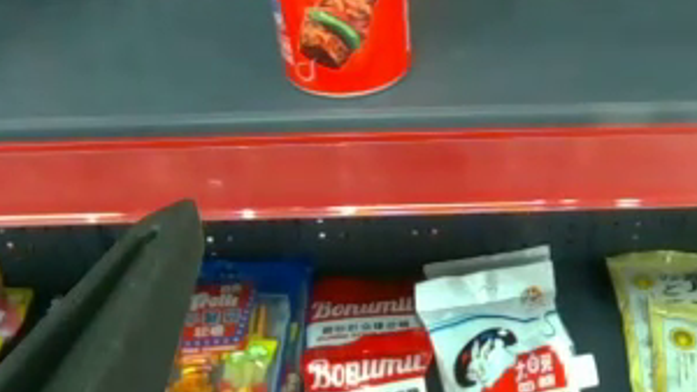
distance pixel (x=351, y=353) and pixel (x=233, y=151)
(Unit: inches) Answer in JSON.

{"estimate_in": 16.1}

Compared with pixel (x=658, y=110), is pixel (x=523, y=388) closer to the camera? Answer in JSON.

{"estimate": false}

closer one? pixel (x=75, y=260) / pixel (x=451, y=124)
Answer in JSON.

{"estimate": "pixel (x=451, y=124)"}

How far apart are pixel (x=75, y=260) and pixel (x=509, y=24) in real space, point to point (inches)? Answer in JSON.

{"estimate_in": 24.1}

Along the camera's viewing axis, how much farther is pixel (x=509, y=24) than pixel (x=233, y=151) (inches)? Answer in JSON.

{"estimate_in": 2.4}

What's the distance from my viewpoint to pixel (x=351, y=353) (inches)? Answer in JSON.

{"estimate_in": 29.1}

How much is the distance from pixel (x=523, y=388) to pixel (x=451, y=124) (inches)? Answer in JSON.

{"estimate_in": 16.2}

